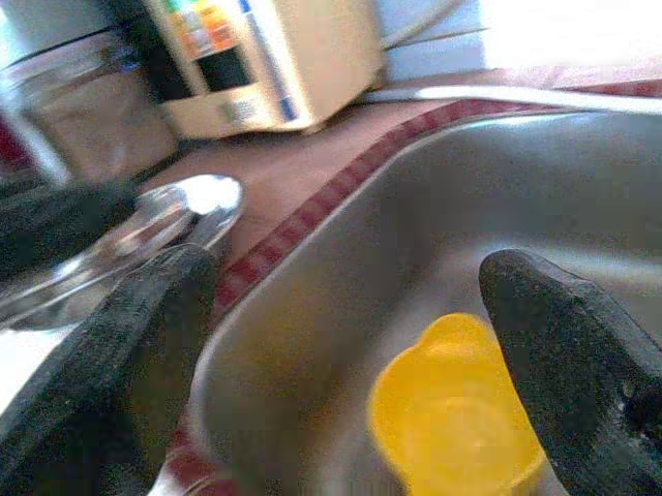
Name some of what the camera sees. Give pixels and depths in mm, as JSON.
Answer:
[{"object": "yellow cup", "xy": [455, 414], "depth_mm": 280}]

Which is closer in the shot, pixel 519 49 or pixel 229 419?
pixel 229 419

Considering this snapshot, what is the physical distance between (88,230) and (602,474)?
0.182 meters

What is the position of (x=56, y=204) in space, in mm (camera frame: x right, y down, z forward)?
(-109, -16, 166)

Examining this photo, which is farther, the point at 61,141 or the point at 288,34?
the point at 61,141

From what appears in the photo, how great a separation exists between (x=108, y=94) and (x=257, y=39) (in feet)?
0.635

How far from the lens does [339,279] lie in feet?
1.010

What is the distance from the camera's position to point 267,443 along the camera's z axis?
25.4cm

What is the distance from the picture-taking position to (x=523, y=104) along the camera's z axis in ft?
1.032

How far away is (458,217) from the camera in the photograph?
1.219 ft

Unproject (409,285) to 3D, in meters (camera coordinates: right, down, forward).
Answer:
(0.073, 0.038, 0.372)

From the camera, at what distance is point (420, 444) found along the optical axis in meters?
0.268

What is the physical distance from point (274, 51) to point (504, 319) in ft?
0.992

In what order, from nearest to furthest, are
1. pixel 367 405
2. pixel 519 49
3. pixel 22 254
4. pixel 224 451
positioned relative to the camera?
pixel 22 254 → pixel 224 451 → pixel 367 405 → pixel 519 49

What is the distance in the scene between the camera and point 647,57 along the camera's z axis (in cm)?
30.3

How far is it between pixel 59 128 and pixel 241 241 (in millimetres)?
273

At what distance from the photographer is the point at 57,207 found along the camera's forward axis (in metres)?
0.166

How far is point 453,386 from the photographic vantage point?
28.9 centimetres
